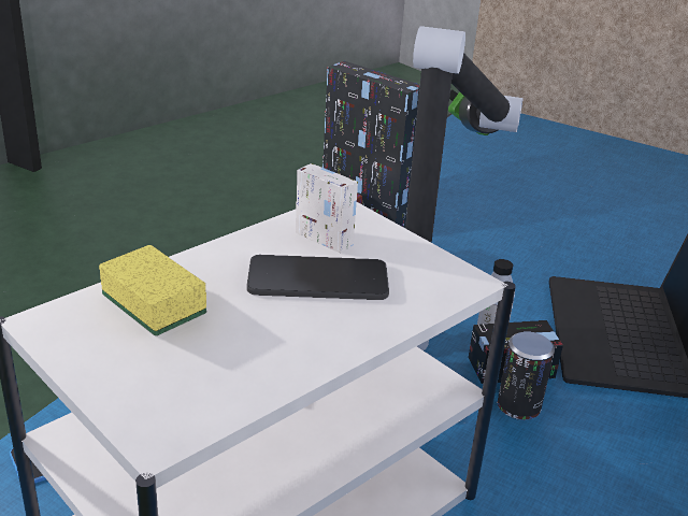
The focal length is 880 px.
Query: Does the laptop located at [655, 320] lie farther from the camera than the can located at [525, 375]? (Y/N)
Result: Y
Query: Check if the phone located at [317, 277] is closer to camera than the point at [471, 464]. (Y/N)
Result: Y
Query: Please tell me the depth of the sponge located at [153, 289] as seen from the camera. Give it in cm.
Result: The distance between the lens and the sponge located at [153, 289] is 90.3 centimeters.
Query: Say the depth of the point at [258, 440]. Give it in cm.
Result: The point at [258, 440] lies at roughly 101.1 centimeters from the camera.
Query: What's the distance to the point at [402, 277] from the camera position in cm?
Result: In this image, the depth of the point at [402, 277] is roughly 102.3 centimeters.
Query: 50 centimeters — is the point at [367, 239] closer than that to the camera? (Y/N)
Result: N
Query: distance camera the point at [463, 233]
Give it in cm.
Result: The point at [463, 233] sits 181.3 centimeters from the camera.
